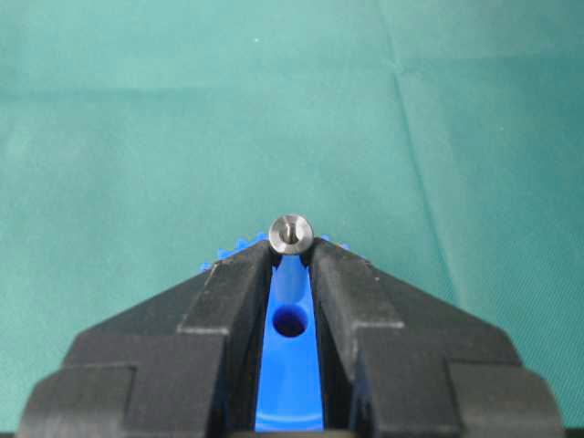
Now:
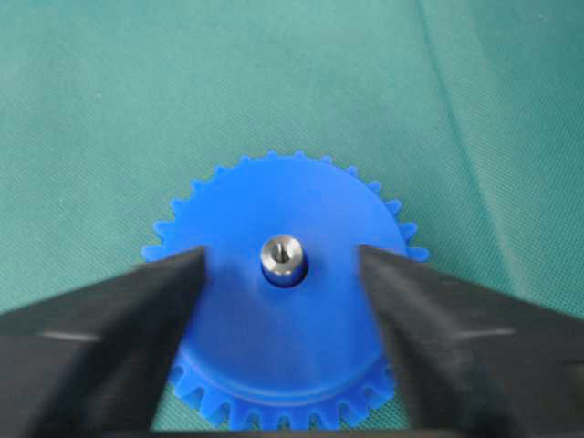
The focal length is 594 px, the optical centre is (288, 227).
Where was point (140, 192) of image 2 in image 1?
[173, 257]
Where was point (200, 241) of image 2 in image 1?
hidden
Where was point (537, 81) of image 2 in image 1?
[496, 181]
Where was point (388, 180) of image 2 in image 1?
[374, 256]
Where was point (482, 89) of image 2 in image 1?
[452, 186]
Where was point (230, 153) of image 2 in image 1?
[247, 229]
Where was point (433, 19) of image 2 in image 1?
[415, 127]
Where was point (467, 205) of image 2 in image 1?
[437, 280]
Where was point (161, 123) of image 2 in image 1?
[192, 202]
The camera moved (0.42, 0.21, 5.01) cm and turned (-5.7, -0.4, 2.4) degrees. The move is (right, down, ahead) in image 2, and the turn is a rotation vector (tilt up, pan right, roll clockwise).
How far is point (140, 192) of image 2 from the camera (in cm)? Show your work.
In image 1: (173, 257)
Lens distortion: small
Without the rotation = (173, 257) rotated by (5.7, 0.4, -2.4) degrees = (177, 203)
Parallax in x = 177 - 140 = 37 px
Pixels from centre = 177 - 288 = -111 px
Depth = (focal length × move right - pixels from centre × move ahead) / parallax = (594 × 0.42 - (-111) × 5.01) / 37 = (249.48 - (-556.11)) / 37 = 805.59 / 37 = 21.8 cm
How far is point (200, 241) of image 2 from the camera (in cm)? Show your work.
In image 1: hidden, so can't triangulate
Depth by eye ≈ 17.4 cm
